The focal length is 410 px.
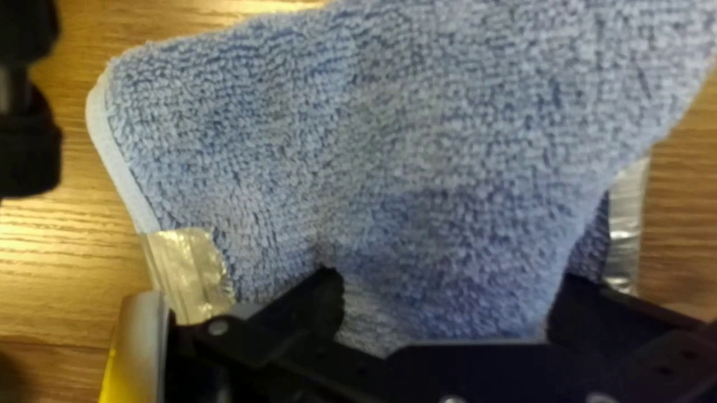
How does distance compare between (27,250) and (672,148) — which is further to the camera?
(27,250)

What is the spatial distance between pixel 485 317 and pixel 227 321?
0.069 metres

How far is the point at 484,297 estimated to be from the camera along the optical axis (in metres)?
0.113

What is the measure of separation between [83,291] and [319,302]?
122mm

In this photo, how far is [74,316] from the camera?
0.178 metres

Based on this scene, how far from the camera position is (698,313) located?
0.493ft

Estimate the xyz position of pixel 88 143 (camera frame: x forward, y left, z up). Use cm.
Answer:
(16.1, 10.6, 2.4)

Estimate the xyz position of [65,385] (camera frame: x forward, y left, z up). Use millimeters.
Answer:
(185, 132, -82)

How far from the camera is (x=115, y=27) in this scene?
0.153 m

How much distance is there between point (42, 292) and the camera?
0.178m

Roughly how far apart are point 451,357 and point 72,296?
0.559 ft

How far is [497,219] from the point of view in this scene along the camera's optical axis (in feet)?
0.347

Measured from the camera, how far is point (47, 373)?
18.6cm

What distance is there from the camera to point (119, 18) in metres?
0.152

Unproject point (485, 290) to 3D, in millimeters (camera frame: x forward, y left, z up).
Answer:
(112, -35, -24)

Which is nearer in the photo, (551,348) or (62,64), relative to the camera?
(551,348)

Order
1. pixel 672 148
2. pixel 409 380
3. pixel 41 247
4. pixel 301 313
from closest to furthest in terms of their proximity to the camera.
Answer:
pixel 409 380, pixel 301 313, pixel 672 148, pixel 41 247

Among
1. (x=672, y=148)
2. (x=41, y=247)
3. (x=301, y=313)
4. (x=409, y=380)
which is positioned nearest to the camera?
(x=409, y=380)

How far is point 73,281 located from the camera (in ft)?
0.574

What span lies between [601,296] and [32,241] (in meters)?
0.214

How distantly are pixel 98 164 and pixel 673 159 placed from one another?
8.38 inches

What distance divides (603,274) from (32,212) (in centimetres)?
21.7
